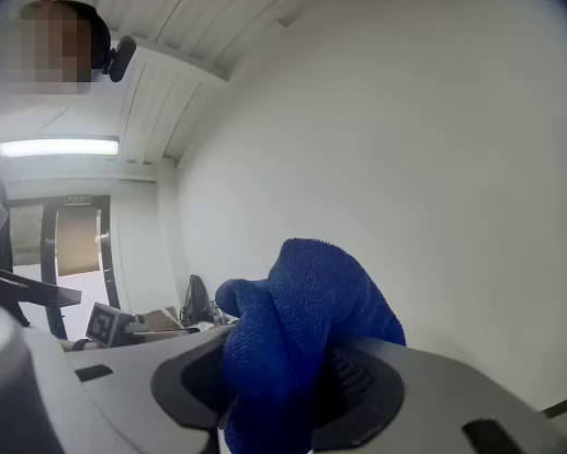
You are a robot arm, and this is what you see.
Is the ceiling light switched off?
No, it's lit.
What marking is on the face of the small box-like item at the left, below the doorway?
A black-and-white square marker pattern.
The point at (320, 260) — depth?
Somewhere near 89mm.
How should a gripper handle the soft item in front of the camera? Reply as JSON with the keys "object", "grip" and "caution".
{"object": "blue cloth", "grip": "pinch a bunched fold firmly between the jaws", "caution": "keep loose ends from snagging on nearby things"}
Looking at this photo, would you say the point at (139, 258) is nearer to the camera than the bunched cloth at (295, 341)? Return a boolean.
False
is the camera less than 400mm away from the point at (278, 203)
Return a boolean.
False
camera distance: the point at (406, 161) less than the point at (156, 202)? Return a boolean.
True
